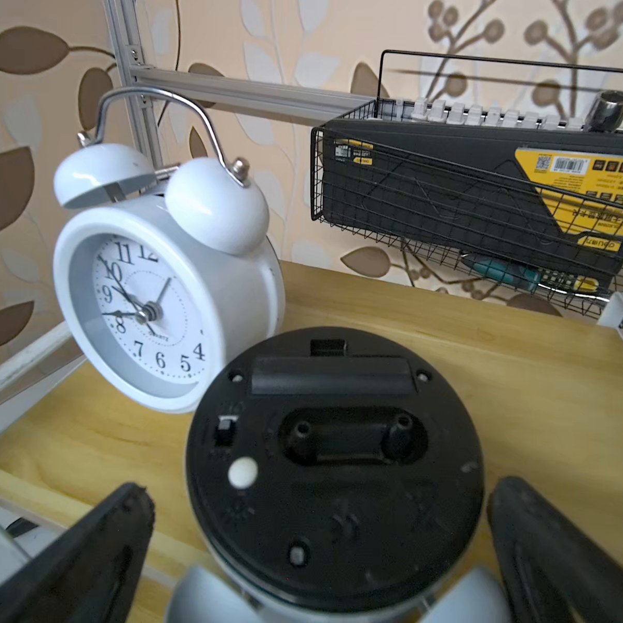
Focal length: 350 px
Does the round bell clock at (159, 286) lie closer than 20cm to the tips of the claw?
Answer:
yes
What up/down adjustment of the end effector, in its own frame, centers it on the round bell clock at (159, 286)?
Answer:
3.4cm up
